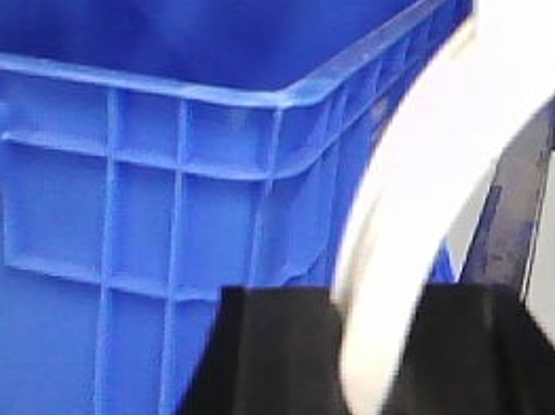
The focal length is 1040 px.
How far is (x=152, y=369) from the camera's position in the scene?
0.408m

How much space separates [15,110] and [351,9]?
39.4cm

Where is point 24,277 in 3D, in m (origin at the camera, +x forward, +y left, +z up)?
(0.417, 0.097, -0.026)

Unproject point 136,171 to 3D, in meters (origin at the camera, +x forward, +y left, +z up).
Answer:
(0.378, 0.051, 0.013)

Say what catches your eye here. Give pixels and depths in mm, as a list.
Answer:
- white pipe (471,93): 100 mm

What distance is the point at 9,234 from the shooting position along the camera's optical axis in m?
0.403

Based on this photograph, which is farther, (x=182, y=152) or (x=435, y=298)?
(x=182, y=152)

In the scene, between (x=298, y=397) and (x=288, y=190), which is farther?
(x=288, y=190)

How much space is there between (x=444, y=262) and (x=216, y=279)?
0.266 metres

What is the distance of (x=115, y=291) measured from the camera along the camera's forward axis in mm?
404

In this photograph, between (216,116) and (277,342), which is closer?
(277,342)

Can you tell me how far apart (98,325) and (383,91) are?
0.163 m

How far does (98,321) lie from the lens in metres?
0.406

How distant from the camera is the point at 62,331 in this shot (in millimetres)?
421

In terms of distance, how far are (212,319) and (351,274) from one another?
287 mm

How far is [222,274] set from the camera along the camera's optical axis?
387mm

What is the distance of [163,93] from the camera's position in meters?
0.363

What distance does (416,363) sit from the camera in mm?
102
